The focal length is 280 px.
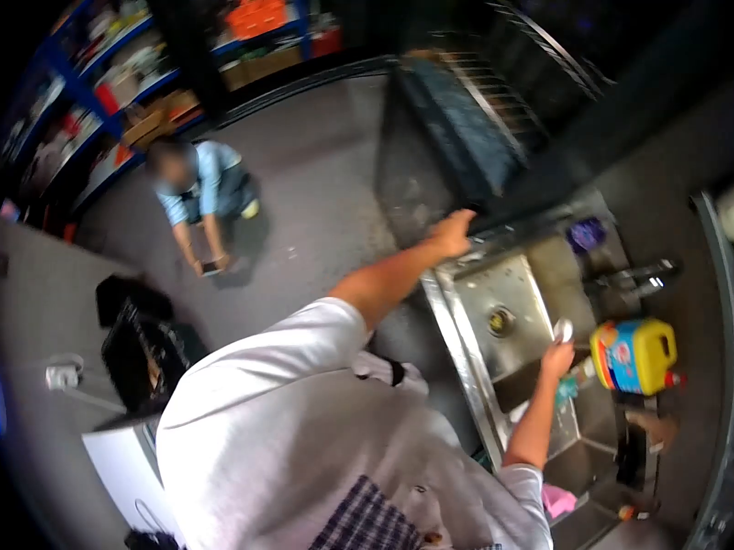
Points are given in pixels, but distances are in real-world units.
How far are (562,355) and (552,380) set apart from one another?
6.6 centimetres

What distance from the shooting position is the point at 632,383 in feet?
1.491

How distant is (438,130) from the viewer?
0.600 meters

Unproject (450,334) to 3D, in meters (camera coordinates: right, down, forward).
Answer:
(0.197, 0.142, 0.641)

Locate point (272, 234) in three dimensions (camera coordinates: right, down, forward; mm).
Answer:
(-492, -207, 1401)

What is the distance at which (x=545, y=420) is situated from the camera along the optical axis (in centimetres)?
40.4

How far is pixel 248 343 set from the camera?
218 millimetres

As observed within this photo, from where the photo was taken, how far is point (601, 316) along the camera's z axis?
64.0 cm

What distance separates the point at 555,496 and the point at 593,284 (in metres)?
0.728

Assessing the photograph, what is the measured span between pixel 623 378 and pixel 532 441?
1.355 feet

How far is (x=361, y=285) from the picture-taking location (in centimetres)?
36.6

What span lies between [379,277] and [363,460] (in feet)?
0.769

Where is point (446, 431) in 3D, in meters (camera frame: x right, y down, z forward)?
(0.133, 0.278, 0.431)

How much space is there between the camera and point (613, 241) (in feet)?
1.879

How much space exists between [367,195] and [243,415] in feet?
5.168

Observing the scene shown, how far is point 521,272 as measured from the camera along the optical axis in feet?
3.084

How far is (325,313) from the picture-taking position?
295 millimetres

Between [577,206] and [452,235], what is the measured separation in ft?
1.556
